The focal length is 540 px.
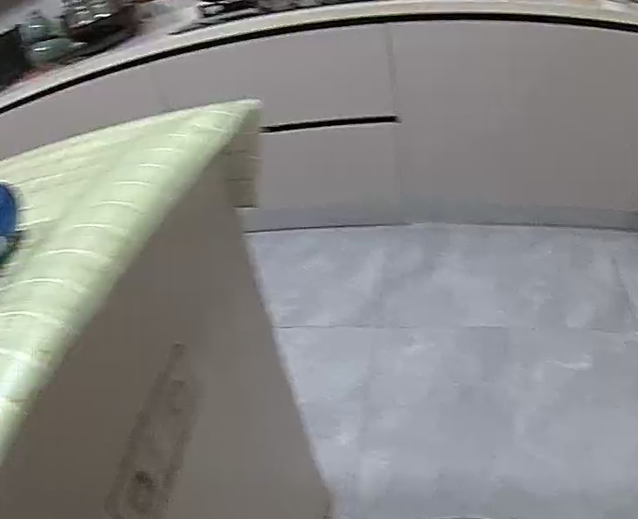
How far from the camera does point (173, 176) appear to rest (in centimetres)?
46.2

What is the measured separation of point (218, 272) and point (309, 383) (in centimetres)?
81.7

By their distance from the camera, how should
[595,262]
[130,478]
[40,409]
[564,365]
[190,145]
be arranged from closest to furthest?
[40,409] → [130,478] → [190,145] → [564,365] → [595,262]

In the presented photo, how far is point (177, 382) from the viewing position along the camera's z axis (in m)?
0.496

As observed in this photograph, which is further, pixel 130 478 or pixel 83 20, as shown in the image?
pixel 83 20

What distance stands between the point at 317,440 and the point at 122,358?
2.960ft

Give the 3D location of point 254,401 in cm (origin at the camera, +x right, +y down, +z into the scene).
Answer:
(-8.7, 18.5, 68.6)

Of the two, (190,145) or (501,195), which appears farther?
(501,195)

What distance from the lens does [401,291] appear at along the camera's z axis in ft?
5.256

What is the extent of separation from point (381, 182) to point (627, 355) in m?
0.958

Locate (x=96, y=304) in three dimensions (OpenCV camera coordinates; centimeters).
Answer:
(-15.1, 2.5, 34.2)

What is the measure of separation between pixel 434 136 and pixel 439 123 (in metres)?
0.046

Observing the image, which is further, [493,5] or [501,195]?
[501,195]

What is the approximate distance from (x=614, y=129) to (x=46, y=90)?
194.9cm

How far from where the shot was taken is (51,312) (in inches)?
12.31

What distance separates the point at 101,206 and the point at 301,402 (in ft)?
3.269

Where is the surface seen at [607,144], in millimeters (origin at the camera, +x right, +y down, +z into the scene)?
(901, -415, 1526)

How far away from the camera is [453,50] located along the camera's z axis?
4.834 feet

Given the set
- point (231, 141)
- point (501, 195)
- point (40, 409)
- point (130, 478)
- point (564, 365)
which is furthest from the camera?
point (501, 195)

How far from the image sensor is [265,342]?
743 millimetres

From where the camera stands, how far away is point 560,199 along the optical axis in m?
1.689

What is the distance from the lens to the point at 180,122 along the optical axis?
0.556 meters

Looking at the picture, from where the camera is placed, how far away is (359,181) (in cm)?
180.9
